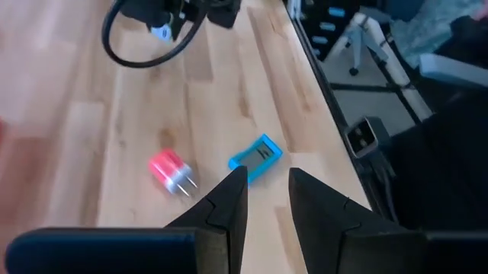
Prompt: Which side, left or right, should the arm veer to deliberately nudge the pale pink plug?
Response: Left.

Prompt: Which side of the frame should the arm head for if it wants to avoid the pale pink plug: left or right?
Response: Right.

